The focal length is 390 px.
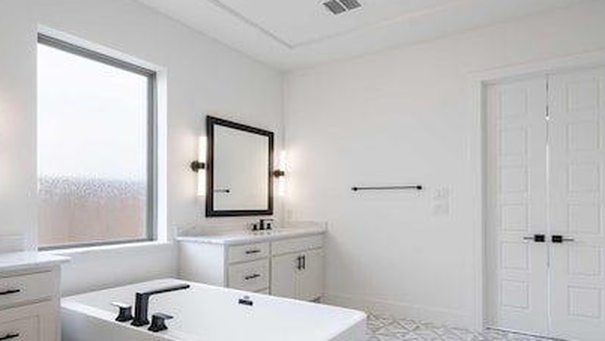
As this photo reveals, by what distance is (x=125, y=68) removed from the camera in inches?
124

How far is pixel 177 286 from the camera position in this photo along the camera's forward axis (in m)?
2.44

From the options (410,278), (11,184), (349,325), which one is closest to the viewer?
(349,325)

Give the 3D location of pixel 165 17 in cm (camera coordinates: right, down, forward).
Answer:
(-109, -122, 328)

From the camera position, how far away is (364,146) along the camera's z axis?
3953 millimetres

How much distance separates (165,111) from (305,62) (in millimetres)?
1656

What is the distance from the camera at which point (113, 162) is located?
3.03m

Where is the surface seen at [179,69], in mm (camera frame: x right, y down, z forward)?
(-1023, -826, 3367)

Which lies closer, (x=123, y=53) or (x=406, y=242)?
(x=123, y=53)

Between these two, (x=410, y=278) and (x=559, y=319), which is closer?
(x=559, y=319)

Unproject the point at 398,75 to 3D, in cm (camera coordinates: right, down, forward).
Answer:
(94, -90, 380)

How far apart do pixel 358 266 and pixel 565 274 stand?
1792mm

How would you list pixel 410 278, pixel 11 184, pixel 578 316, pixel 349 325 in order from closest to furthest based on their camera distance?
pixel 349 325 → pixel 11 184 → pixel 578 316 → pixel 410 278

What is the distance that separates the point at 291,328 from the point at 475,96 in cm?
248

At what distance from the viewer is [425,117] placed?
11.9ft

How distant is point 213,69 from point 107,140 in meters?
1.18

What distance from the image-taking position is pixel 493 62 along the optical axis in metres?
3.33

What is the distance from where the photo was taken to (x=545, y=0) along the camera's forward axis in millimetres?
2971

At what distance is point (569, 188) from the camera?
2.99 meters

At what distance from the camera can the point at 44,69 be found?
8.77 ft

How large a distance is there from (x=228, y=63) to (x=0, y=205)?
88.4 inches

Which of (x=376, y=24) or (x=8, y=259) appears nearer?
(x=8, y=259)

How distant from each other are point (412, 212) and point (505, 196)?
31.8 inches
